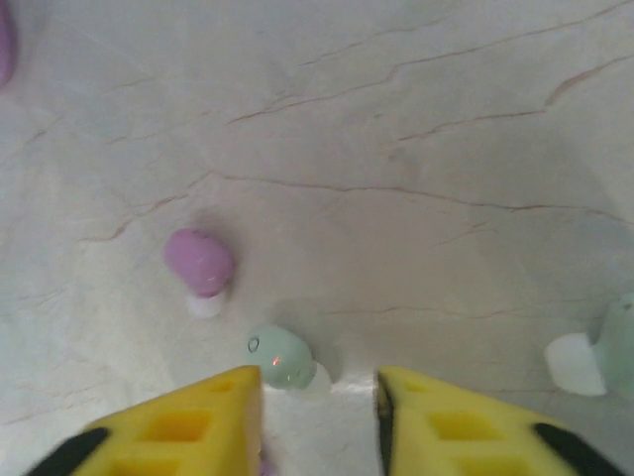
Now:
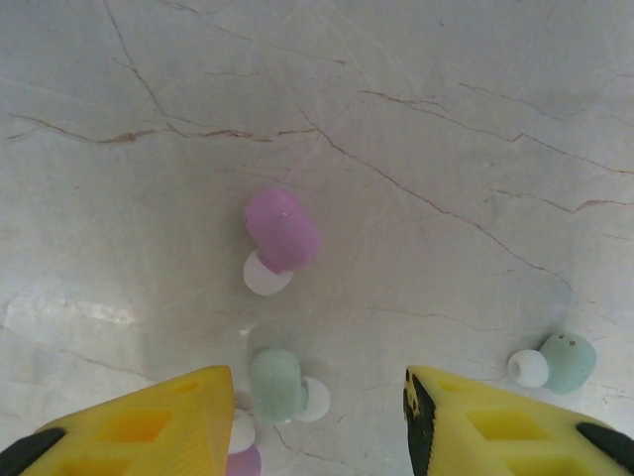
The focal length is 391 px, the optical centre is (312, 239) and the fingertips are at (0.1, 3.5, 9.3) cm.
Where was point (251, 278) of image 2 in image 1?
[192, 306]
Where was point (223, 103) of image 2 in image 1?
[153, 184]
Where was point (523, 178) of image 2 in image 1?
[428, 109]
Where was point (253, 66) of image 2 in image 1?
[158, 151]
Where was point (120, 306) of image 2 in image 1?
[152, 346]
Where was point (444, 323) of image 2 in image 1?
[415, 317]
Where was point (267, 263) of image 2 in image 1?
[195, 293]
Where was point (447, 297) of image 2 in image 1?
[401, 283]
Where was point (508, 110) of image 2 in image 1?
[365, 54]
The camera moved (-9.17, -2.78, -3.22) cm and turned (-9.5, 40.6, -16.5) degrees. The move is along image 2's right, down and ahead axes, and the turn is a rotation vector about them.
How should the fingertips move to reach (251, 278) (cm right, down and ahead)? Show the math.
In image 1: (192, 306)
Lens distortion: small
With the camera's turn undone = (192, 306) rotated by (9.5, -40.6, 16.5) degrees = (-317, 136)
Disparity in x = -317 - 251 = -568 px
Pixels from centre = -317 - 312 = -629 px
Depth = (focal length · move right - pixels from centre · move ahead) / disparity = (391 · (-9.17) - (-629) · (-3.22)) / (-568) = (-3585.47 - 2025.38) / (-568) = -5610.85 / (-568) = 9.9 cm
Right of the camera = (x - centre x) · depth / focal length = (251 - 312) · 9.9 / 391 = -1.5 cm
Down from the camera = (y - centre y) · depth / focal length = (278 - 239) · 9.9 / 391 = 1.0 cm
From the fingertips = (right, down, depth) - fingertips = (-1.5, 1.0, 9.9) - (0.1, 3.5, 9.3) = (-1.6, -2.5, 0.6) cm
Between the fingers? no
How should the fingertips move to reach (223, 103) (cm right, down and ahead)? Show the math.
In image 1: (153, 184)
Lens distortion: small
With the camera's turn undone = (153, 184) rotated by (9.5, -40.6, 16.5) degrees = (-404, -144)
Disparity in x = -404 - 223 = -627 px
Pixels from centre = -404 - 312 = -716 px
Depth = (focal length · move right - pixels from centre · move ahead) / disparity = (391 · (-9.17) - (-716) · (-3.22)) / (-627) = (-3585.47 - 2305.52) / (-627) = -5890.99 / (-627) = 9.4 cm
Right of the camera = (x - centre x) · depth / focal length = (223 - 312) · 9.4 / 391 = -2.1 cm
Down from the camera = (y - centre y) · depth / focal length = (103 - 239) · 9.4 / 391 = -3.3 cm
From the fingertips = (right, down, depth) - fingertips = (-2.1, -3.3, 9.4) - (0.1, 3.5, 9.3) = (-2.2, -6.8, 0.1) cm
Between the fingers? no
